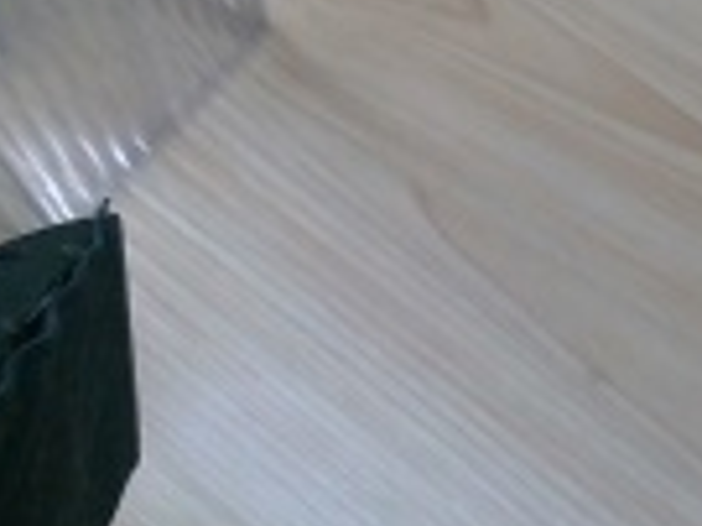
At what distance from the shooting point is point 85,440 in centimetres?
9.0

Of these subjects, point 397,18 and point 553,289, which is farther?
point 397,18

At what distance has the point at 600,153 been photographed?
0.847 feet

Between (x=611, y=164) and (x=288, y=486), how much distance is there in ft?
0.34

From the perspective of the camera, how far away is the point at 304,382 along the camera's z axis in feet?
0.79

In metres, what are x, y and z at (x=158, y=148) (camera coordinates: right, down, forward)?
(-0.044, -0.027, 0.267)

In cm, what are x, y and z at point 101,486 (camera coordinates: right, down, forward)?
(-2.0, 1.8, 9.3)

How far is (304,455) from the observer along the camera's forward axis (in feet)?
0.77

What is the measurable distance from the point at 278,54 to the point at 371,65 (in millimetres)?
23

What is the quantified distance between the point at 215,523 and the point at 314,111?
0.318ft

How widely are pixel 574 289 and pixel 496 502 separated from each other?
0.163 feet

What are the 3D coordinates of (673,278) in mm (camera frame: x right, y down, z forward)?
(71, 3, 244)

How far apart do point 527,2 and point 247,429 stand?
0.13 m

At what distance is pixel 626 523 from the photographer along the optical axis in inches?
8.77

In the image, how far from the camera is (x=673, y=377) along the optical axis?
23.4cm

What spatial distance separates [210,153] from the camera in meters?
0.27

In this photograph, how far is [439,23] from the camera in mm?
277

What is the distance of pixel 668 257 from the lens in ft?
0.81

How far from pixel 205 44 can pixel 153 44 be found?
1.9 centimetres
